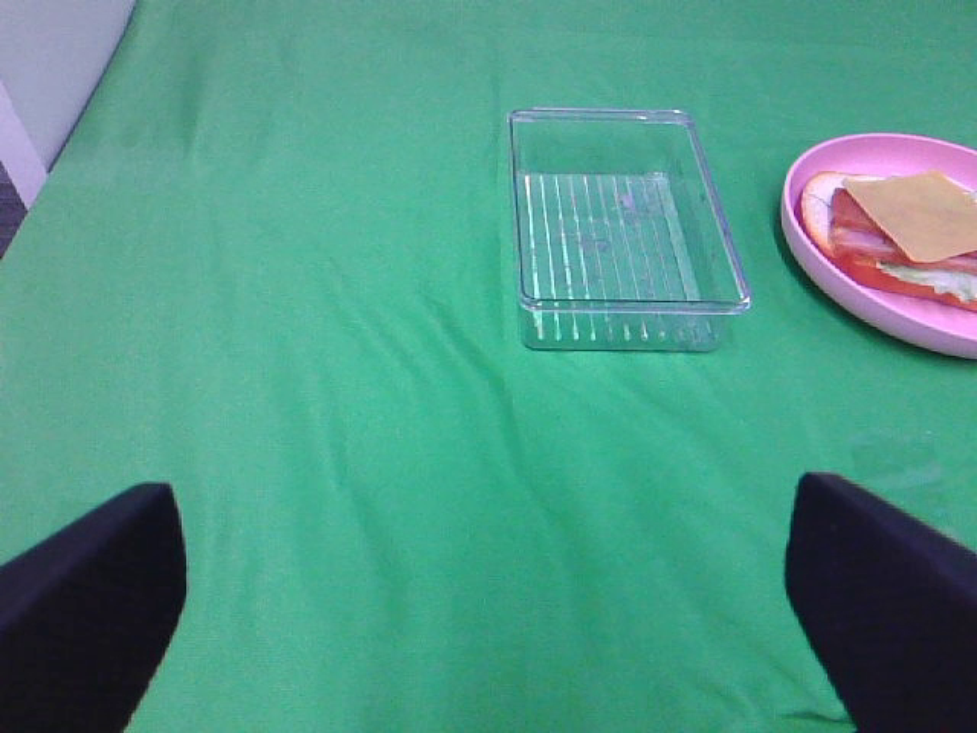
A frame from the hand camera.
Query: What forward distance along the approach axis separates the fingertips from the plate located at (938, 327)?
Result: I'd say 32.2cm.
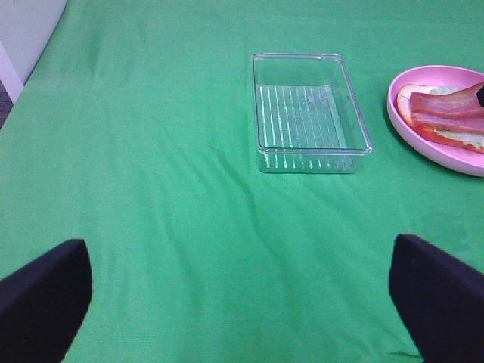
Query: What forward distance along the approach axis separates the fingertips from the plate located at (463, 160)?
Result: I'd say 32.2cm.
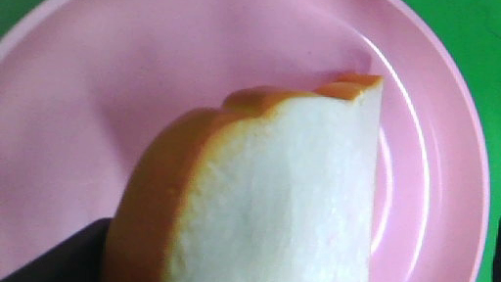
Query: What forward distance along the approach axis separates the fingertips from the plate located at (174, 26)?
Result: I'd say 7.4cm.
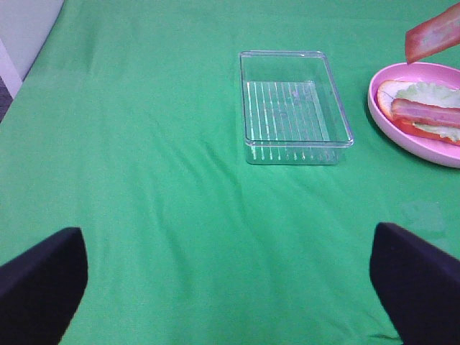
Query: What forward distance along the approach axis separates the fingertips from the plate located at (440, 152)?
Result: I'd say 32.2cm.
